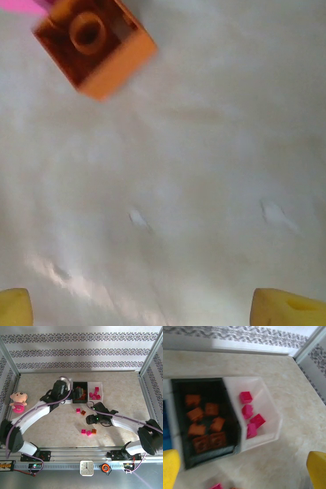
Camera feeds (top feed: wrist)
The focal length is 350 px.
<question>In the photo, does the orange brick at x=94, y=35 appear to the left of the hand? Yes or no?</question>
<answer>yes</answer>
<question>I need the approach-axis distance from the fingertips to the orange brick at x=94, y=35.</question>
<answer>0.068m or so.</answer>
